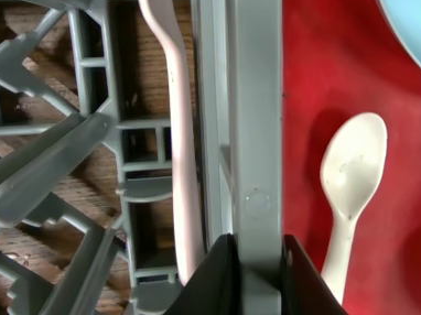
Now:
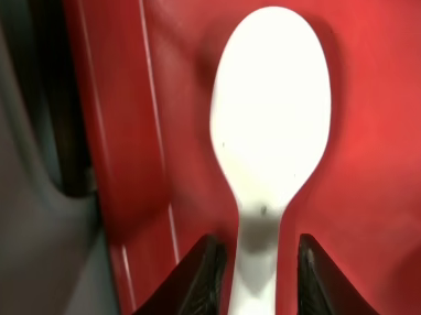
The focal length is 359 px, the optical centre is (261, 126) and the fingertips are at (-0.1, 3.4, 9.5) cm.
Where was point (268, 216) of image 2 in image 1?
[351, 220]
